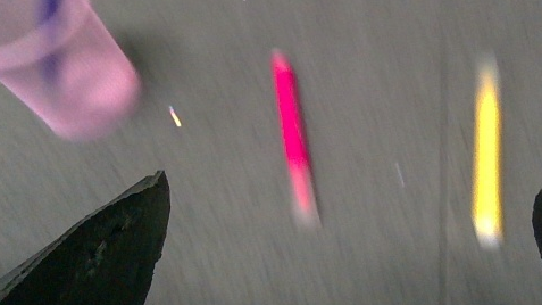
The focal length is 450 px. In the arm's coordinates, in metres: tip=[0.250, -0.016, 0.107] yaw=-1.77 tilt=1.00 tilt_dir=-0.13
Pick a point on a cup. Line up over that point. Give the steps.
Cup: at (1, 38)
Going straight down, the gripper lands at: (359, 274)
Error right in the image ≈ -0.213 m
Error up in the image ≈ 0.126 m
Image right, in the arm's axes = (cos(yaw), sin(yaw)) = (cos(-1.77), sin(-1.77)) = (-0.198, -0.980)
Image up, in the arm's axes = (-sin(yaw), cos(yaw)) = (0.980, -0.198)
Move = error right × image right + error up × image up = -0.213 × (-0.198, -0.980) + 0.126 × (0.980, -0.198) = (0.166, 0.184) m
Target = tip + move = (0.250, -0.016) + (0.166, 0.184) = (0.416, 0.168) m
Distance to move = √(0.166² + 0.184²) = 0.248 m
Lined up before the move (within 0.02 m)? 0.248 ≥ 0.02, so no
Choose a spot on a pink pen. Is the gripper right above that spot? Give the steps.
Pink pen: at (286, 96)
Going straight down, the gripper lands at: (359, 274)
Error right in the image ≈ -0.046 m
Error up in the image ≈ 0.109 m
Image right, in the arm's axes = (cos(yaw), sin(yaw)) = (cos(-1.77), sin(-1.77)) = (-0.198, -0.980)
Image up, in the arm's axes = (-sin(yaw), cos(yaw)) = (0.980, -0.198)
Move = error right × image right + error up × image up = -0.046 × (-0.198, -0.980) + 0.109 × (0.980, -0.198) = (0.116, 0.023) m
Target = tip + move = (0.250, -0.016) + (0.116, 0.023) = (0.366, 0.007) m
Distance to move = √(0.116² + 0.023²) = 0.118 m
Lined up (within 0.02 m)? 0.118 ≥ 0.02, so no
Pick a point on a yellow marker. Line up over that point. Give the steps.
Yellow marker: at (486, 166)
Going straight down, the gripper lands at: (359, 274)
Error right in the image ≈ 0.076 m
Error up in the image ≈ 0.059 m
Image right, in the arm's axes = (cos(yaw), sin(yaw)) = (cos(-1.77), sin(-1.77)) = (-0.198, -0.980)
Image up, in the arm's axes = (-sin(yaw), cos(yaw)) = (0.980, -0.198)
Move = error right × image right + error up × image up = 0.076 × (-0.198, -0.980) + 0.059 × (0.980, -0.198) = (0.043, -0.086) m
Target = tip + move = (0.250, -0.016) + (0.043, -0.086) = (0.293, -0.102) m
Distance to move = √(0.043² + (-0.086)²) = 0.096 m
Lined up before the move (within 0.02 m)? 0.096 ≥ 0.02, so no
